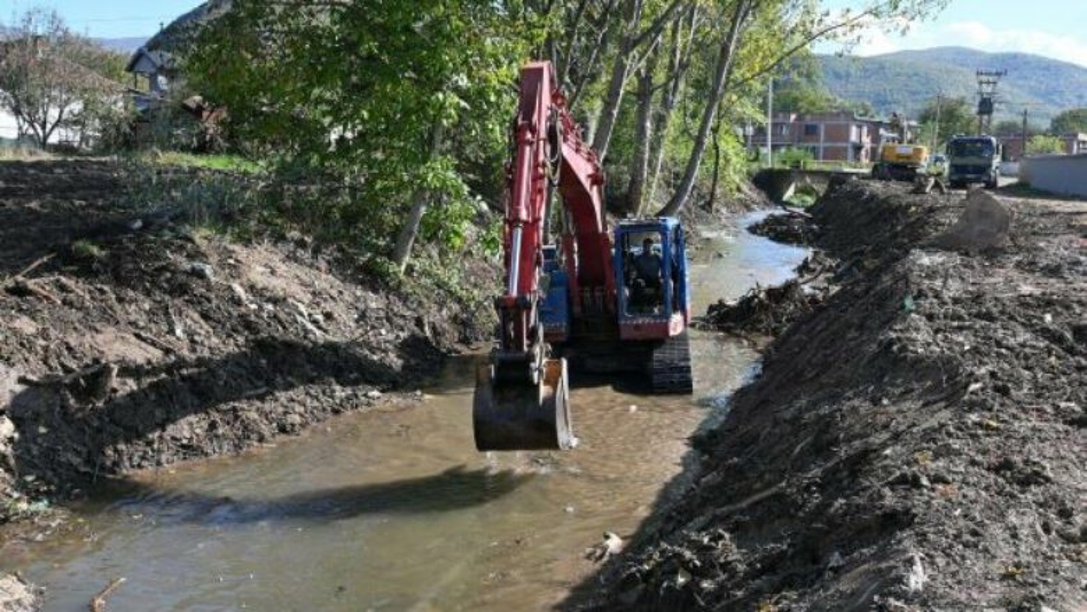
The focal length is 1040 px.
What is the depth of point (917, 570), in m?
4.449
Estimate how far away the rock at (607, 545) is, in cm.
832.8
